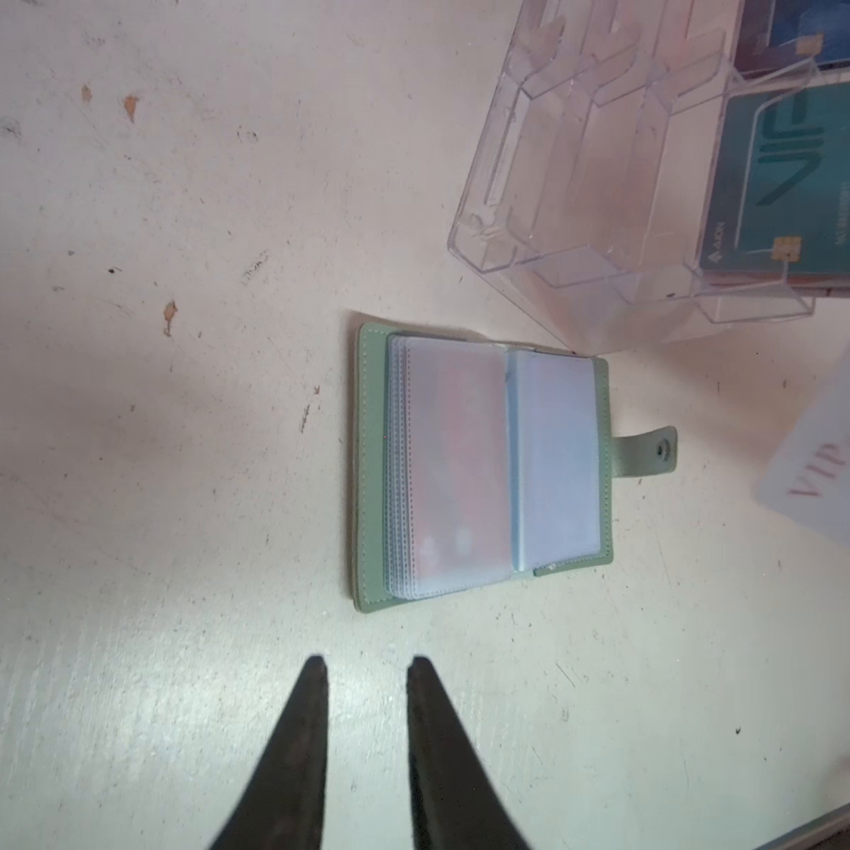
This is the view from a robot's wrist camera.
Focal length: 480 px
How much left-right adjustment before the fingers are lined up with the holder located at <372, 470>? Answer in cm. Reply in plain English.

0.4 cm right or so.

lateral delta fingertips to the blue card located at <817, 30>
Answer in cm. Reply in plain English.

From here, 20.3 cm right.

need to line the fingers up with the reddish card located at <456, 456>, which way, left or right? Reply in plain English.

Hmm, right.

Tell me the sideways offset of the teal card located at <802, 184> relative to the end effector. Answer in cm. Reply in plain English.

Estimate: 17.9 cm right.

